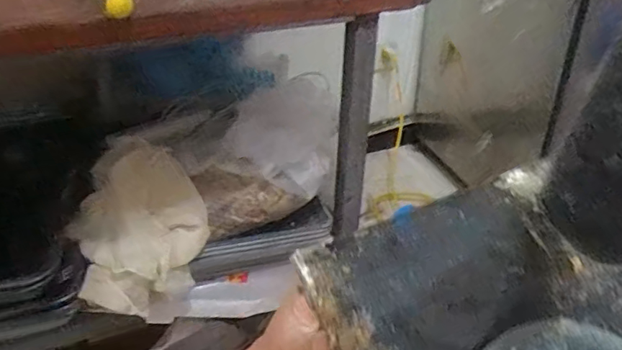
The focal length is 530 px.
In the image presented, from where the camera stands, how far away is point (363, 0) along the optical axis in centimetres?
64.9

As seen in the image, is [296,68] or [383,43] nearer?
[296,68]

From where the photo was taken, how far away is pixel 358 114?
0.836 meters

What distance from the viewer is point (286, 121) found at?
79.1 centimetres

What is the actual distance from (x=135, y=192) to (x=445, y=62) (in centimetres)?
110.9

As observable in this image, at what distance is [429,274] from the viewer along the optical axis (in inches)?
10.53

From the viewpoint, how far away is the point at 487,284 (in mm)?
263

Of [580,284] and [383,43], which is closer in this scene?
[580,284]

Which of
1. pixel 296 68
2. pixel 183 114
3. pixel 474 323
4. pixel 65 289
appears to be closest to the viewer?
pixel 474 323

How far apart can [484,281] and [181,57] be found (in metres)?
0.884

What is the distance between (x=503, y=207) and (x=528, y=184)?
0.99 inches

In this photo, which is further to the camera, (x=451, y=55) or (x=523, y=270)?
(x=451, y=55)

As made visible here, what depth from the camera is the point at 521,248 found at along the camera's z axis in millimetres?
276

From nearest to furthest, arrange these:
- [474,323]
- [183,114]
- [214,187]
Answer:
[474,323], [214,187], [183,114]

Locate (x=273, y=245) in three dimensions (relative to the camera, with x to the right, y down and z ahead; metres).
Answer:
(-0.058, 0.111, 0.826)

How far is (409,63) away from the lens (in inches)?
62.13

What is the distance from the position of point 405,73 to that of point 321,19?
0.966m

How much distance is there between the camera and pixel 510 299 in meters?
0.257

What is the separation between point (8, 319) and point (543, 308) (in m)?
0.680

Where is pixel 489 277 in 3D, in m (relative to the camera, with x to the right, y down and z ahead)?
(0.090, 0.052, 0.265)

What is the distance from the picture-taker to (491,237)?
0.281m

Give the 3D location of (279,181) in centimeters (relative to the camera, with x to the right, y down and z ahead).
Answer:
(-4.8, 1.0, 81.1)

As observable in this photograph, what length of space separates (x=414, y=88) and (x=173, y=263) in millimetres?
1069
